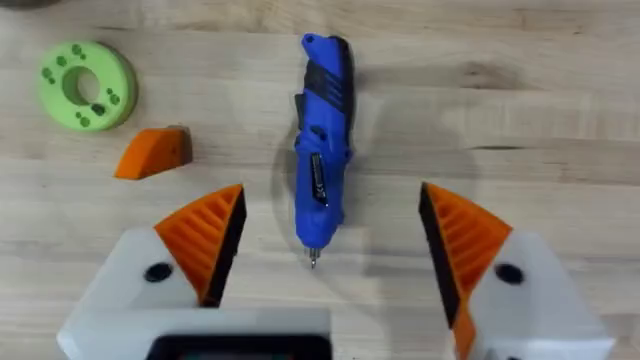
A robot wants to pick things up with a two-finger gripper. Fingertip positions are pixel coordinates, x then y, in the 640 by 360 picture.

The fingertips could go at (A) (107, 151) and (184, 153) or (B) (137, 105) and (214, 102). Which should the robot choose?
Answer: A

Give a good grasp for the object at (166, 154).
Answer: [[141, 119], [151, 190]]

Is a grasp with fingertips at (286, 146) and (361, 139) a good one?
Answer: Yes

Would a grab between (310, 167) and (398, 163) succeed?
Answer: No

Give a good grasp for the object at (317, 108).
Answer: [[285, 143], [362, 144]]

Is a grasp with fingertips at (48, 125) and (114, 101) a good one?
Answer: No

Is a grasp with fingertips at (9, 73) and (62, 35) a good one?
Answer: No

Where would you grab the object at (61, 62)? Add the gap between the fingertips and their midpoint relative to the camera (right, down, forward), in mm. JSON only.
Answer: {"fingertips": [[75, 38], [140, 106]], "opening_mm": 90, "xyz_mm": [-217, -102, 366]}

